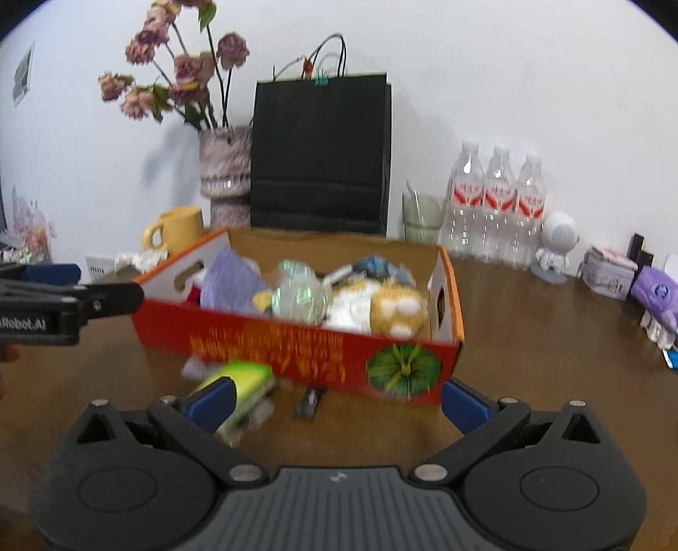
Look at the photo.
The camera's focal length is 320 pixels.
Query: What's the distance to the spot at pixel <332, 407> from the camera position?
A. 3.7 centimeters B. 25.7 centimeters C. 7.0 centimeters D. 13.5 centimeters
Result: B.
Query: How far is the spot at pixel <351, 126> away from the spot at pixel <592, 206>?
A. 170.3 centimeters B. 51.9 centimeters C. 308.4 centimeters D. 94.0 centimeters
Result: B.
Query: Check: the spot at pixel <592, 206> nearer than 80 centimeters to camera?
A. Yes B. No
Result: A.
